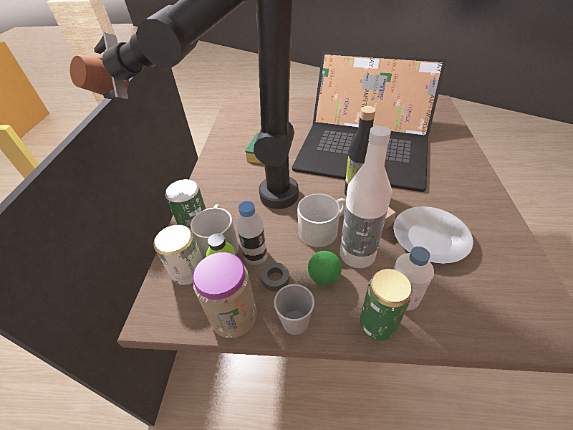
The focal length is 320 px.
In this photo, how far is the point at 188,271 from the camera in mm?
624

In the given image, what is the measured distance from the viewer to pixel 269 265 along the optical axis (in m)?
0.66

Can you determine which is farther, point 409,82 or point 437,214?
point 409,82

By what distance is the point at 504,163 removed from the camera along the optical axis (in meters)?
2.01

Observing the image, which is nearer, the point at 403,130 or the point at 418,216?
the point at 418,216

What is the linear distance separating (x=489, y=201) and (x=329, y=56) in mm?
619

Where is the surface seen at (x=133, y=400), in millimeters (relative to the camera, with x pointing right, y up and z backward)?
(-467, -567, -971)

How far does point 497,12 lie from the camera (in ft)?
7.04

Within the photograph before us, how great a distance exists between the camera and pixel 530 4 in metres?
2.03

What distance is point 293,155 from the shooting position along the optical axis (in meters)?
0.95

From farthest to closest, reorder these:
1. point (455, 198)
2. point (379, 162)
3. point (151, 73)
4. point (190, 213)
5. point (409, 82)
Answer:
point (151, 73) > point (409, 82) > point (455, 198) > point (190, 213) > point (379, 162)

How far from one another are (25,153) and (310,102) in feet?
4.01

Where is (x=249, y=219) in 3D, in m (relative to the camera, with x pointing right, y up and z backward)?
(-0.069, -0.009, -0.598)

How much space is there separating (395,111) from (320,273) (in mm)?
622

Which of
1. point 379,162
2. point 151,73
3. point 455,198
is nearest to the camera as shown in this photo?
point 379,162

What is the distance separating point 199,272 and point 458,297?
0.48 metres

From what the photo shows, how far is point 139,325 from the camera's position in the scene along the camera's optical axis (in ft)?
1.96

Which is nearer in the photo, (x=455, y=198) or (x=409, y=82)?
(x=455, y=198)

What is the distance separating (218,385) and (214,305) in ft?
2.85

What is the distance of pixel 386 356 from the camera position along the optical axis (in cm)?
54.0

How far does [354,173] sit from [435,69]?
44.4 centimetres

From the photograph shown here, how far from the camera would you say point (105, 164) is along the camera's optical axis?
0.82m

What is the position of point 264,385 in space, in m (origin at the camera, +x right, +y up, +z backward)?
(-0.081, -0.631, -1.176)
